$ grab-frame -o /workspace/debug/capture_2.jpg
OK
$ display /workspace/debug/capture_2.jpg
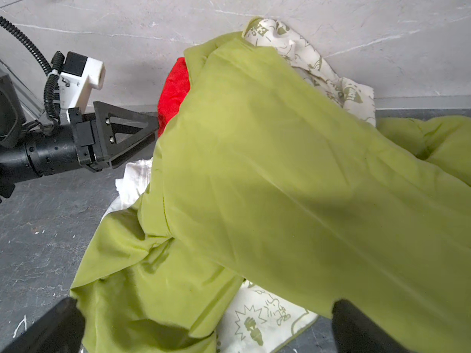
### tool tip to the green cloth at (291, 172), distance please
~14.2 centimeters.

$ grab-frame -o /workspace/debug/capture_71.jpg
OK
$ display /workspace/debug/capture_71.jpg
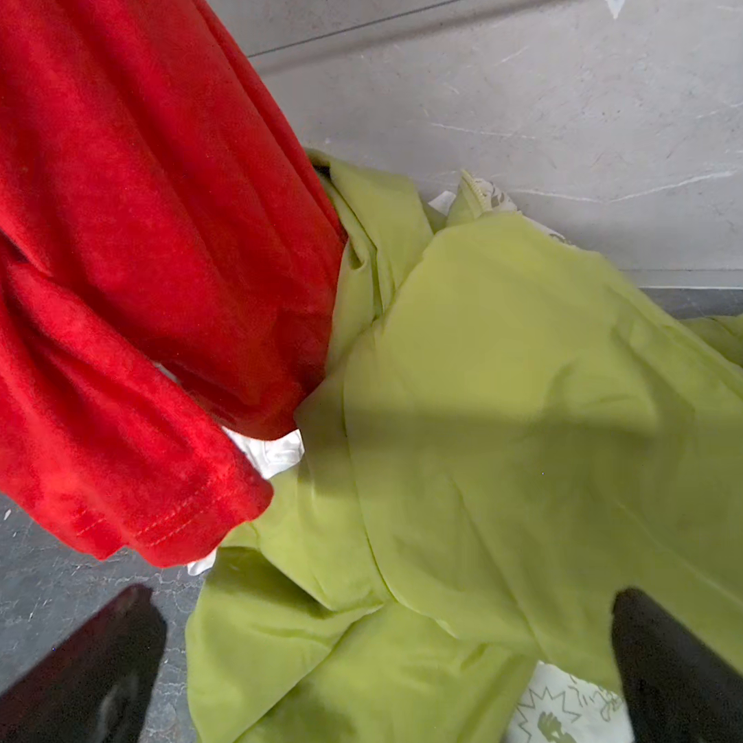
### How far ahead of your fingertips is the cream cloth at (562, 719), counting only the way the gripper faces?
~6.5 centimeters.

